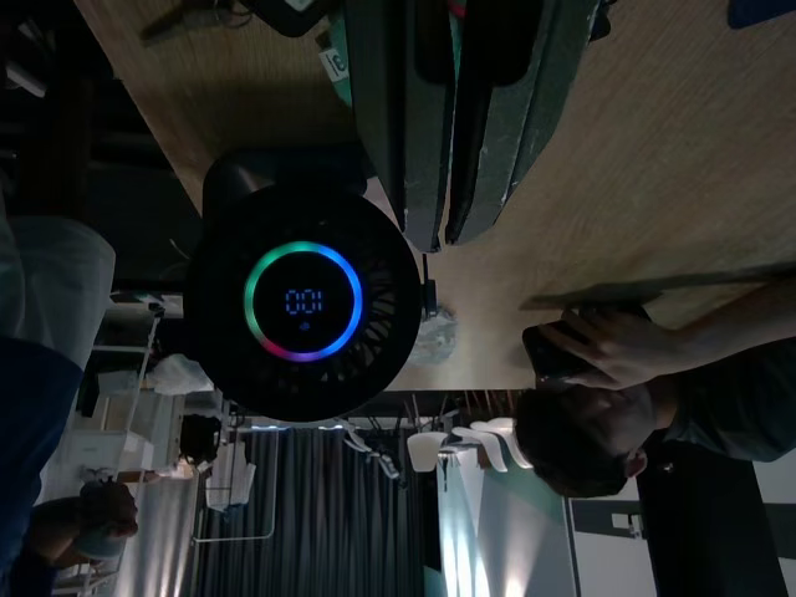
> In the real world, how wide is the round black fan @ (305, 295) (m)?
That'd be about 0.123 metres.
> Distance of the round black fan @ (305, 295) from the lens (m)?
Estimated at 0.271 metres.
